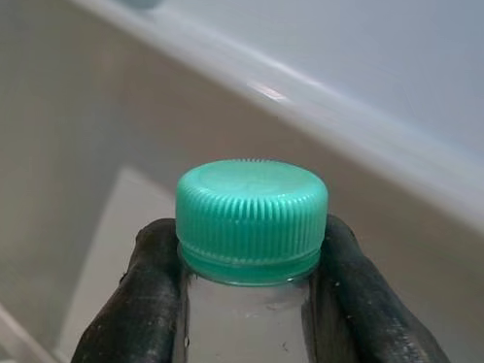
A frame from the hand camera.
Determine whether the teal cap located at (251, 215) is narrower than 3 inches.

yes

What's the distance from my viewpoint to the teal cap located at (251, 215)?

Roughly 2.6 inches from the viewpoint.

